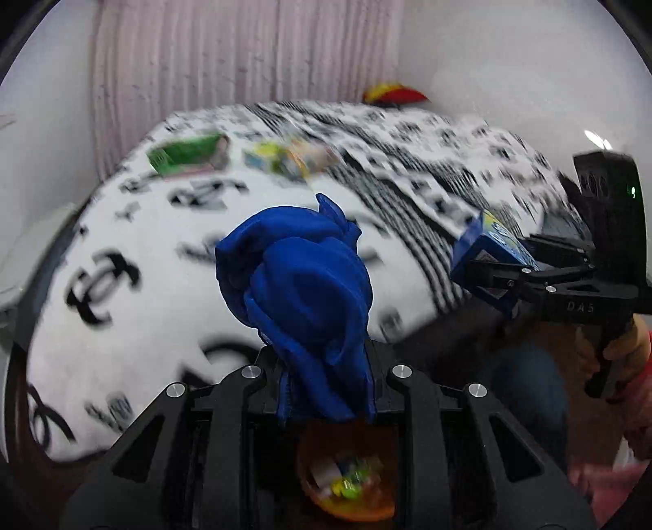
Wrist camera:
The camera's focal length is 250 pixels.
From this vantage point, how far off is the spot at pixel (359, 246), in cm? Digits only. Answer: 27.4
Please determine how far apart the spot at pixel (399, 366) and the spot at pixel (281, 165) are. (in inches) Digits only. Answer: 15.6
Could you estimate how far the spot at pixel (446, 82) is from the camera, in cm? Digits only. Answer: 159.8
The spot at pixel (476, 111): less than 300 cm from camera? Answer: yes
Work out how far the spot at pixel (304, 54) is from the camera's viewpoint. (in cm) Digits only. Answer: 170.4
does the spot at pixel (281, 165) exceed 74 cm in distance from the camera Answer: no
